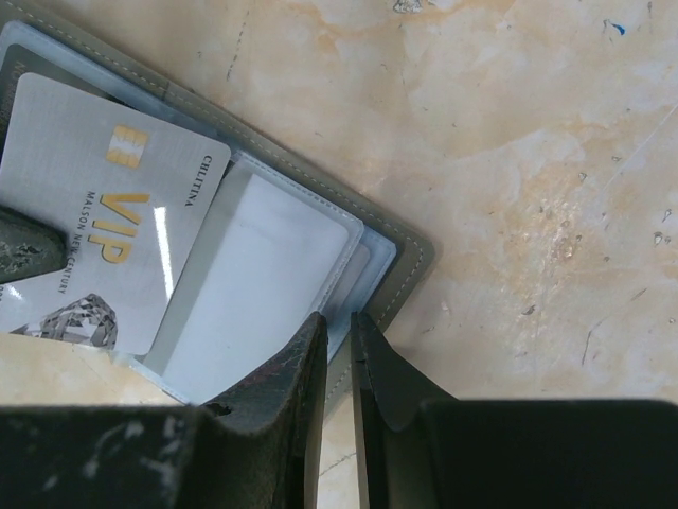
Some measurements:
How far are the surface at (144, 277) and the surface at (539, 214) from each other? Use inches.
5 inches
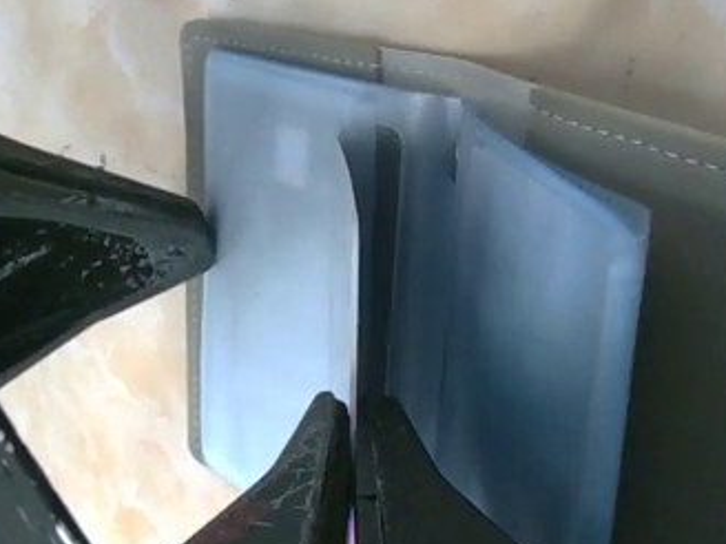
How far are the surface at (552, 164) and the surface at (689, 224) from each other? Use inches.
1 inch
